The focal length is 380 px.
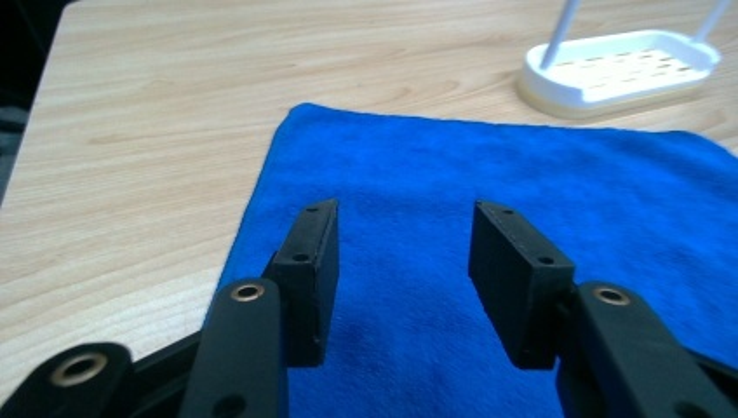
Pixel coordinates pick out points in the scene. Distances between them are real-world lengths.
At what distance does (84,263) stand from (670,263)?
0.952 feet

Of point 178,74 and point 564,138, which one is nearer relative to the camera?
point 564,138

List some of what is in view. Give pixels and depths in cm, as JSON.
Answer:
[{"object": "tray", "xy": [620, 72], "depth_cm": 30.7}, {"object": "blue cloth", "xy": [404, 220], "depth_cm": 20.5}]

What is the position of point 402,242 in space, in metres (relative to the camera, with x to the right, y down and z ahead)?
(0.017, 0.017, 0.195)

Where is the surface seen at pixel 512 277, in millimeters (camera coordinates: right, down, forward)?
(30, 14, 80)

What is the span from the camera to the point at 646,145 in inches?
10.19

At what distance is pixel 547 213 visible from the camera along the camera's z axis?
214 millimetres

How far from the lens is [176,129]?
244 millimetres

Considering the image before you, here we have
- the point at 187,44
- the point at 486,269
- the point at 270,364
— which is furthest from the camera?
the point at 187,44

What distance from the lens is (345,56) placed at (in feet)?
1.052

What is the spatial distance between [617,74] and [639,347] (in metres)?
0.326

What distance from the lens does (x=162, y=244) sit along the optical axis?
0.186 m

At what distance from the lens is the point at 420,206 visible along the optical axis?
0.697 ft

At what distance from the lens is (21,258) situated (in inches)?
6.94

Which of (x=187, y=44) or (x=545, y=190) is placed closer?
(x=545, y=190)

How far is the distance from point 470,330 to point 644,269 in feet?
0.333

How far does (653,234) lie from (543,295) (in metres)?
0.181

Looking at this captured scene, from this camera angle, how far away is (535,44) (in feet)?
1.181
